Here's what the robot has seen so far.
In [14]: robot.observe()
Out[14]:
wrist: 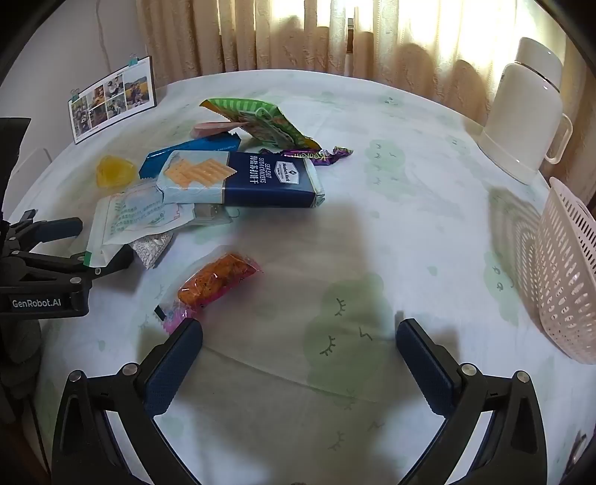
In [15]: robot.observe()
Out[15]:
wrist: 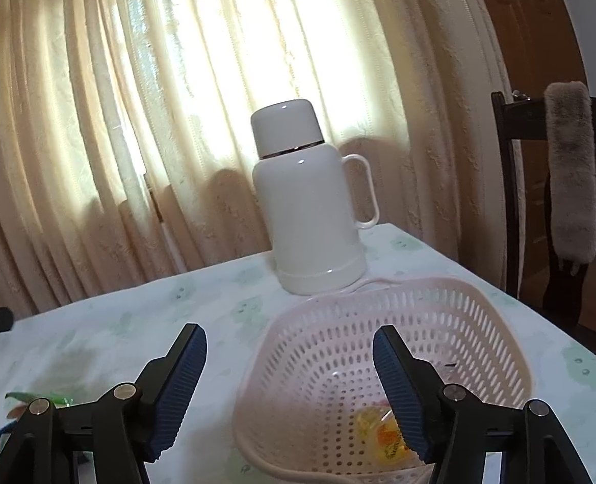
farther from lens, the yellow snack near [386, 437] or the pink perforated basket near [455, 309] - The pink perforated basket
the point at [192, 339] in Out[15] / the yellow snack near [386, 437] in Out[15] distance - 135 millimeters
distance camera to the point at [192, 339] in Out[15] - 100 millimeters
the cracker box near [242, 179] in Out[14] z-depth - 144 millimeters
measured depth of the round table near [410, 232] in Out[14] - 151 millimeters
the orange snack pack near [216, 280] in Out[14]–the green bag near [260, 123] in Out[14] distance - 121 millimeters
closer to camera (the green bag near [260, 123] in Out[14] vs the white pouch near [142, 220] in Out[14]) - The white pouch
